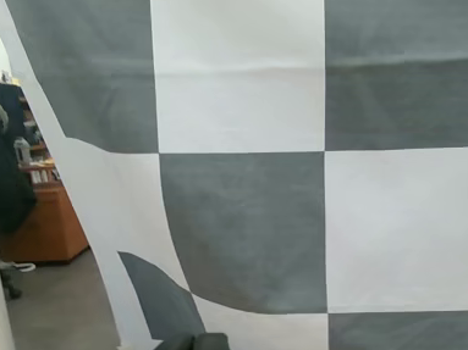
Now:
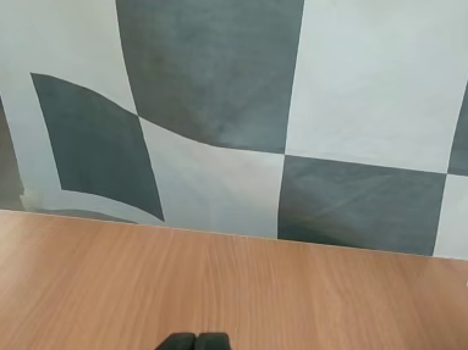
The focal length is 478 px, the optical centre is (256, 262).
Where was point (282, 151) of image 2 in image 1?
[325, 310]
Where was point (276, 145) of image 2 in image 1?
[319, 306]
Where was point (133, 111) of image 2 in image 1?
[187, 289]
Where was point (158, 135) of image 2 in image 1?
[210, 310]
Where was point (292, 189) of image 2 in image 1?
[340, 344]
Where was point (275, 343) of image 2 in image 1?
out of view
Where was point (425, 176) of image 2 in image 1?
out of view
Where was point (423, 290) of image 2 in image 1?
out of view
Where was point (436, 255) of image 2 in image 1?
out of view
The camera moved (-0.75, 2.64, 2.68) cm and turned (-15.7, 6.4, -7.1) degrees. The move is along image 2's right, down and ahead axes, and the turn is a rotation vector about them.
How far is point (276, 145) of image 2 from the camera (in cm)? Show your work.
Same point in image 1: (319, 306)
Lens distortion: small
Without the rotation = (319, 306) rotated by (15.7, -6.4, 7.1) degrees = (268, 179)
Parallax in y = 179 − 145 = 34 px
Pixels from centre = 179 − 262 = -83 px
Depth = (focal length × move down − pixels from centre × move ahead) ÷ parallax = (478 × 2.64 − (-83) × 2.68) ÷ 34 = (1261.92 − (-222.44)) ÷ 34 = 1484.36 ÷ 34 = 43.7 cm
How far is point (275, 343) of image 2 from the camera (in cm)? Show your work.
Same point in image 1: out of view, so can't triangulate
Depth ≈ 33.2 cm
